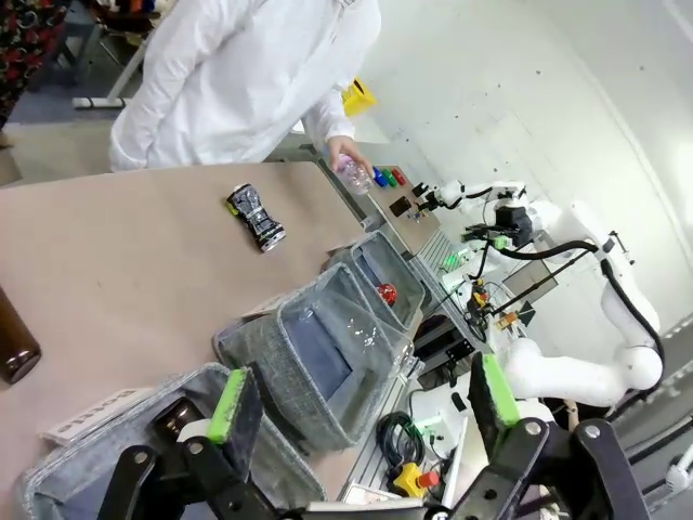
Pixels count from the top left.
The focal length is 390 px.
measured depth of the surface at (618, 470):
0.07 m
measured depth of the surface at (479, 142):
3.13 m
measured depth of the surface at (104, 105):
1.74 m
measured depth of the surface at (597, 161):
2.75 m
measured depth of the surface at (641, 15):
2.12 m
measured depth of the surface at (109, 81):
1.88 m
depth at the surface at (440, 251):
2.42 m
